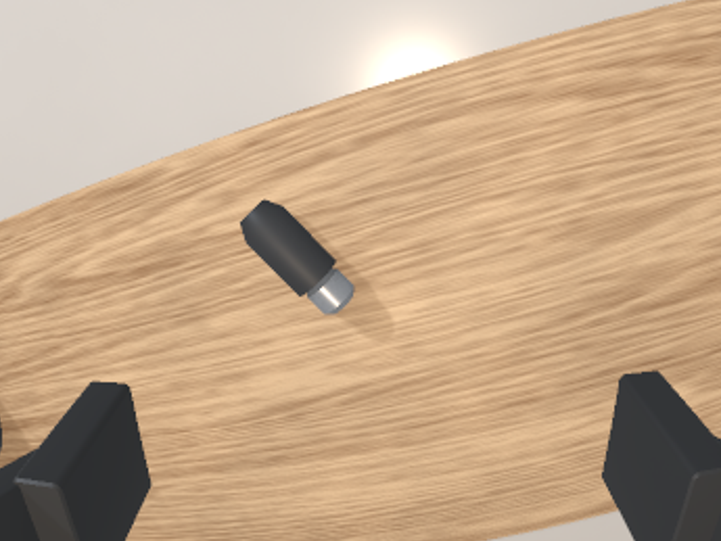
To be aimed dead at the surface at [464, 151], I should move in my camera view up.
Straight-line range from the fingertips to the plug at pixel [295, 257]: 4.6 inches.
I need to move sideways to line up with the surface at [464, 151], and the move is 1.3 inches right.
